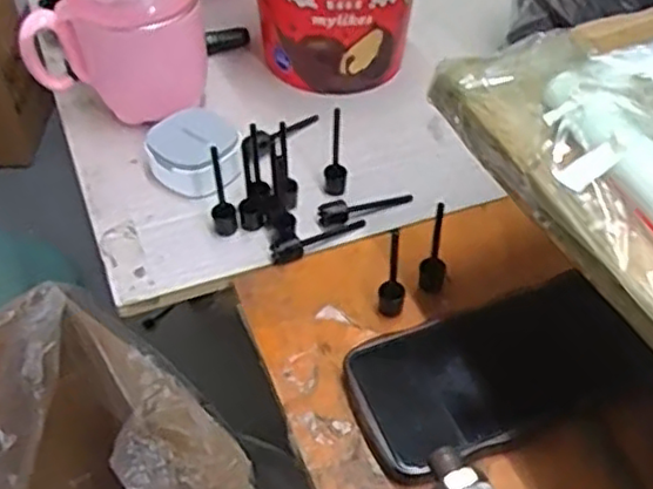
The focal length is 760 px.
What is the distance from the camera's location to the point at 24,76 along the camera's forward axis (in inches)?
57.63

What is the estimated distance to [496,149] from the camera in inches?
12.83

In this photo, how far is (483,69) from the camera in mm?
347

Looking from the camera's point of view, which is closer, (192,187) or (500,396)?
(500,396)

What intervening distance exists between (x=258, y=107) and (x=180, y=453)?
324 millimetres

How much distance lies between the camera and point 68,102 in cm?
54.2

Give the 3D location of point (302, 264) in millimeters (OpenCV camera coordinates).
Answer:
(-13, 12, 445)

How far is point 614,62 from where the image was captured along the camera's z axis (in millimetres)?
332

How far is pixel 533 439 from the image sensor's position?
36.2 centimetres

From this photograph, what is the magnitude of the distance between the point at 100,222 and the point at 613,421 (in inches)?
12.60

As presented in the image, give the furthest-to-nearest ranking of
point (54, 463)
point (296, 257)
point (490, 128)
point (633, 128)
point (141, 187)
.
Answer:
1. point (54, 463)
2. point (141, 187)
3. point (296, 257)
4. point (490, 128)
5. point (633, 128)

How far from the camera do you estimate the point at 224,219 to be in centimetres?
46.2

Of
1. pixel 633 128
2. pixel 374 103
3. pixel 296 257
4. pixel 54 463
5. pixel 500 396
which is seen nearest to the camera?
pixel 633 128

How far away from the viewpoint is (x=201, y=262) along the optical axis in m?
0.451

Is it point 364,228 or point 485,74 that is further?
point 364,228

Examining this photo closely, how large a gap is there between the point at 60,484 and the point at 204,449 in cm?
35.4

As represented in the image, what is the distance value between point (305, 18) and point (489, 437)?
0.307 meters

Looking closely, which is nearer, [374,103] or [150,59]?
[150,59]

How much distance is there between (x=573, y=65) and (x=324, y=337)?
0.189 meters

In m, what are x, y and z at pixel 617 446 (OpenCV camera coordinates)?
(0.146, 0.101, 0.364)

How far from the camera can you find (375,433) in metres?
0.366

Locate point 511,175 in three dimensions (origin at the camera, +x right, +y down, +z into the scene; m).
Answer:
(0.078, -0.029, 0.315)

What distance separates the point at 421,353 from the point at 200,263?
14.5cm
